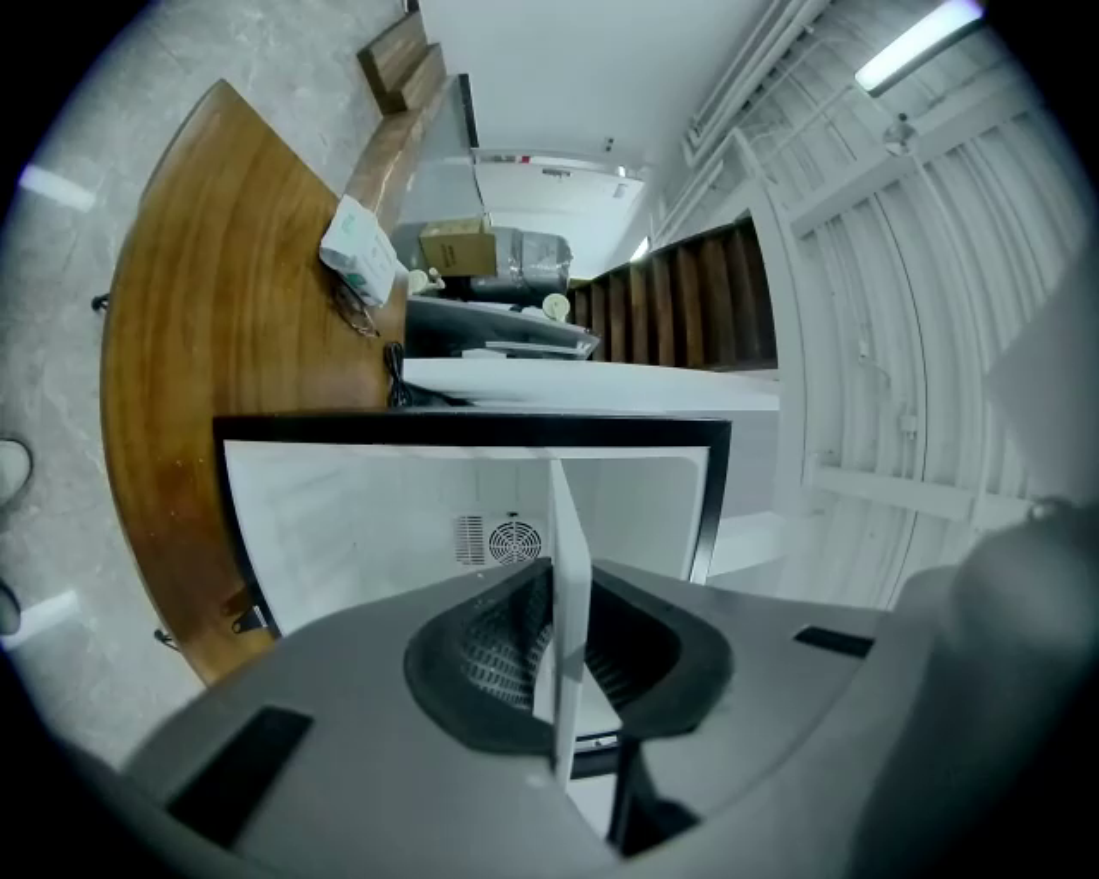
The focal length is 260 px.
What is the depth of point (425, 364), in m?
1.19
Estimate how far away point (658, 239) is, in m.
2.75
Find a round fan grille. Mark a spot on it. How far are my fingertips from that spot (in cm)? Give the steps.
Where the fingertips would meet: pixel (572, 553), depth ≈ 11.0 cm
Round fan grille: pixel (512, 541), depth ≈ 39.6 cm
Forward = object depth - fingertip depth = 39.6 - 11.0 = 28.6 cm
Right of the fingertips ≈ -7.6 cm
Down from the fingertips ≈ 11.9 cm
Distance = sqrt(forward^2 + right^2 + down^2) = sqrt(28.6^2 + (-7.6)^2 + 11.9^2) = 31.9 cm
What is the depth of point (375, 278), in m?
0.36
